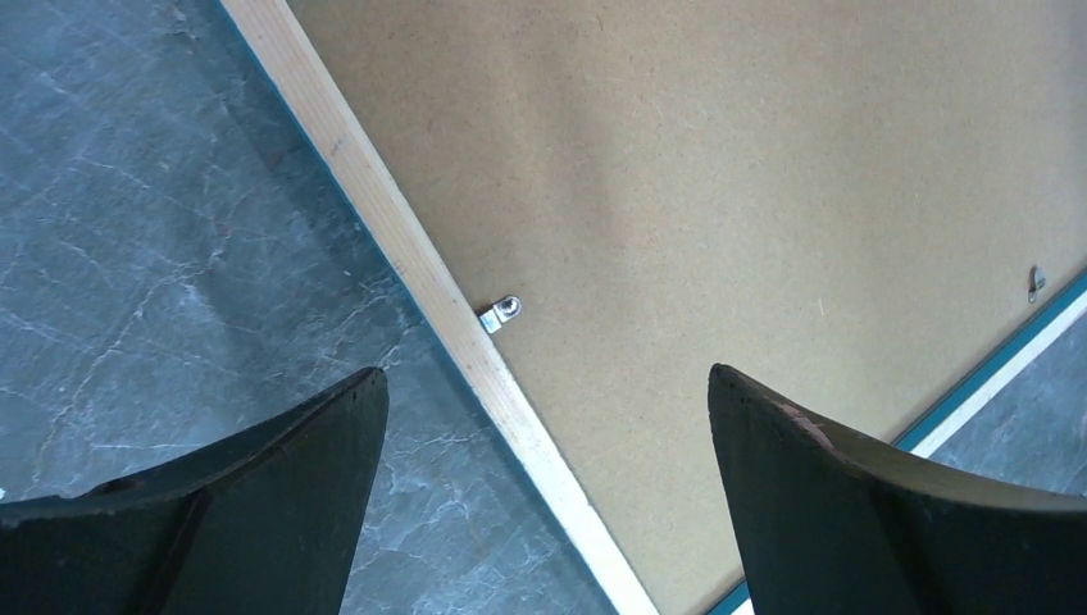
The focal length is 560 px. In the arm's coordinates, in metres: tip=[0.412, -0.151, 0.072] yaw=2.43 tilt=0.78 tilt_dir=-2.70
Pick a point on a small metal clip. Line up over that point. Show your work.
Small metal clip: at (504, 310)
Where the gripper would land: (486, 332)
Offset right in the image: about 0.008 m
Offset up in the image: about 0.008 m
Image right, in the arm's axes = (cos(yaw), sin(yaw)) = (cos(2.43), sin(2.43)) = (-0.757, 0.653)
Image up, in the arm's axes = (-sin(yaw), cos(yaw)) = (-0.653, -0.757)
Move = offset right * image right + offset up * image up = 0.008 * (-0.757, 0.653) + 0.008 * (-0.653, -0.757) = (-0.011, -0.001) m
Target = tip + move = (0.412, -0.151) + (-0.011, -0.001) = (0.401, -0.152) m
Distance to move = sqrt((-0.011)^2 + (-0.001)^2) = 0.011 m
Already lined up (within 0.02 m)? 0.011 < 0.02, so yes
